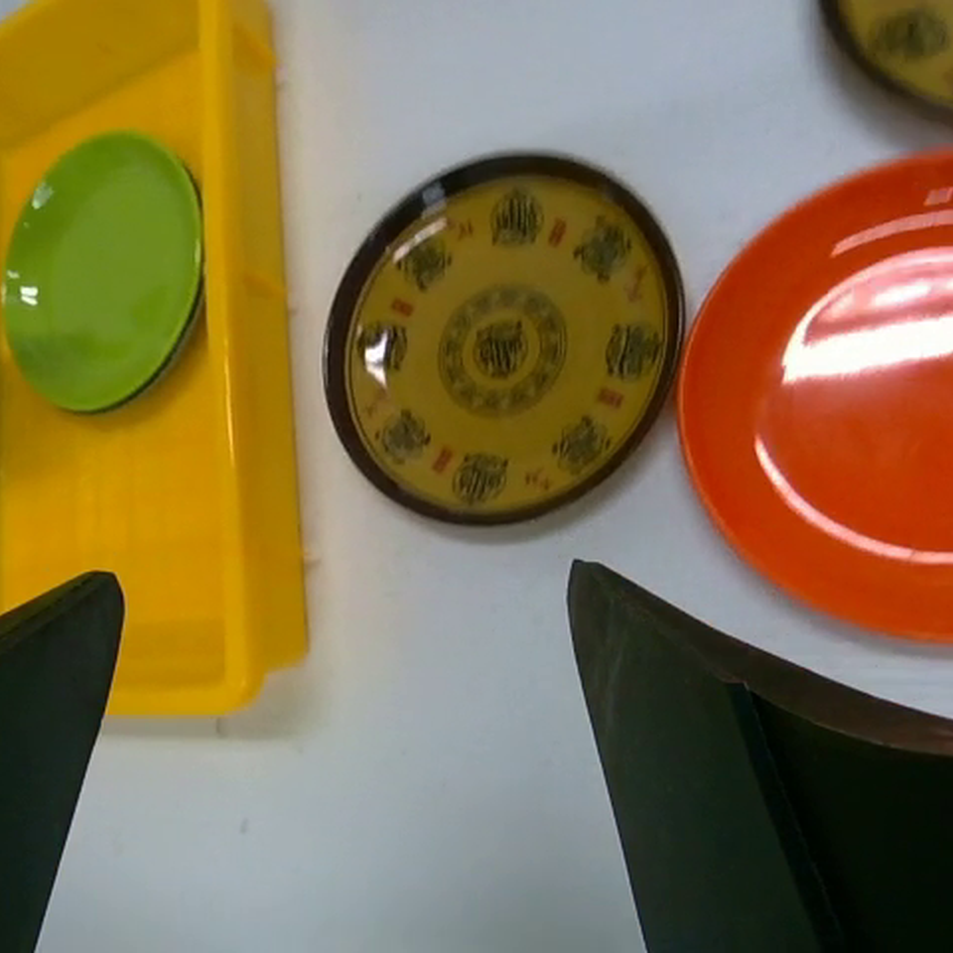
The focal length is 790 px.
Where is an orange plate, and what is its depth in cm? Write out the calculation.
Position in the image: (854, 398)
Endpoints: (838, 181), (838, 618)
Apparent span = 618 - 181 = 437 px
Actual span ≈ 14.0 cm
Distance from the camera = focal length * actual span / apparent span = 790 * 14.0 / 437 = 25.3 cm
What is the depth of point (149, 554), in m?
0.404
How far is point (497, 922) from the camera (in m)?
0.296
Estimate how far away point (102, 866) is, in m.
0.401
